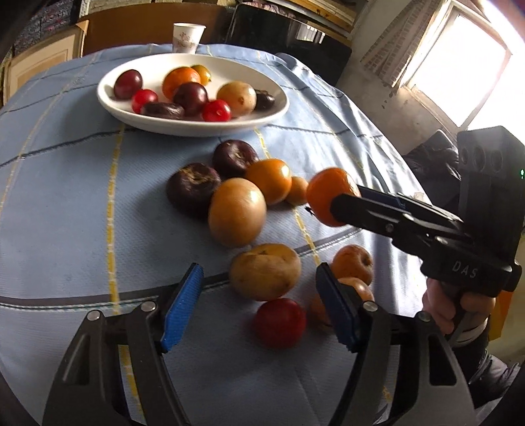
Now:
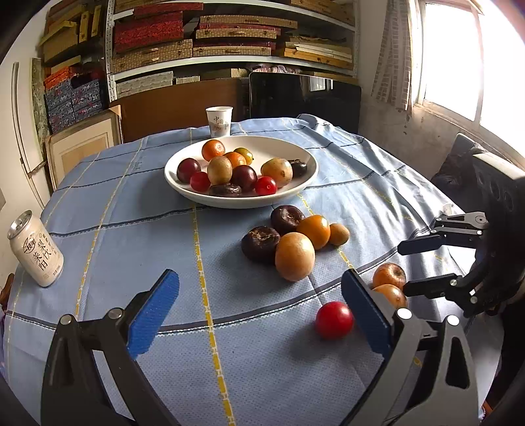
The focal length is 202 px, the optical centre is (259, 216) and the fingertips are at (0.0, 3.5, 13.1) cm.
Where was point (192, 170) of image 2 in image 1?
[133, 85]
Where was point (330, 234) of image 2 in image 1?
[290, 188]
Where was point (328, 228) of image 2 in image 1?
[289, 179]
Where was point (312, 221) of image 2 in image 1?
[268, 166]
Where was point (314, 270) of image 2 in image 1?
[260, 234]
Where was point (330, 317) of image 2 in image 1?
[278, 320]
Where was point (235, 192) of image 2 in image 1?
[174, 114]
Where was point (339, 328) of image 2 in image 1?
[289, 336]
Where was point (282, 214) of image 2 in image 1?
[230, 151]
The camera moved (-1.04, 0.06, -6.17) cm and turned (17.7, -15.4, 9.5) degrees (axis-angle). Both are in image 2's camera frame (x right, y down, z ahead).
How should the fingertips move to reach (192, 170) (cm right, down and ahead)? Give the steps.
In image 1: (133, 85)
Lens distortion: too large to triangulate
Depth by eye ≈ 29.7 cm
Right of the camera ≈ -10.4 cm
Down from the camera ≈ -7.1 cm
Offset = (right, down, depth) - fingertips = (-10.4, -7.1, 29.7) - (0.0, 3.5, 13.1) = (-10.4, -10.6, 16.6) cm
If I closed now, would that point be between the fingertips? no
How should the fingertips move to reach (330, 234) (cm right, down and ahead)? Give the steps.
In image 1: (290, 188)
Lens distortion: too large to triangulate
Depth by eye ≈ 22.2 cm
Right of the camera ≈ 8.2 cm
Down from the camera ≈ 2.1 cm
Offset = (right, down, depth) - fingertips = (8.2, 2.1, 22.2) - (0.0, 3.5, 13.1) = (8.2, -1.4, 9.1) cm
If I closed now, would that point be between the fingertips? no
